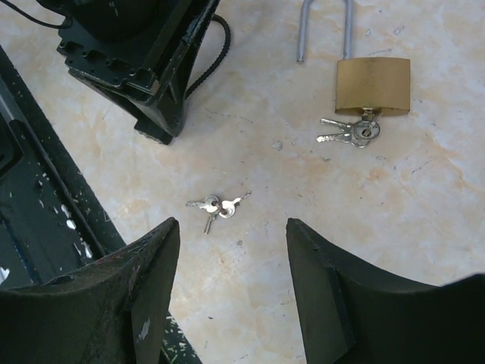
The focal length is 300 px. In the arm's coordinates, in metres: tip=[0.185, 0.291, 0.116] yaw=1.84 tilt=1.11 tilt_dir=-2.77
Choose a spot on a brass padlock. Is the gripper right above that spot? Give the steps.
Brass padlock: pixel (373, 85)
Going straight down, the gripper lands at: (261, 235)
Gap right in the picture: about 0.094 m
Gap up in the picture: about 0.116 m
Picture right, in the arm's axes = (cos(yaw), sin(yaw)) = (cos(1.84), sin(1.84)) = (-0.266, 0.964)
Picture up, in the arm's axes = (-sin(yaw), cos(yaw)) = (-0.964, -0.266)
Move = gap right * picture right + gap up * picture up = 0.094 * (-0.266, 0.964) + 0.116 * (-0.964, -0.266) = (-0.137, 0.060) m
New position = tip + move = (0.185, 0.291) + (-0.137, 0.060) = (0.048, 0.351) m
Length of the move = sqrt((-0.137)^2 + 0.060^2) = 0.150 m
Lined up (within 0.02 m)? 0.150 >= 0.02, so no
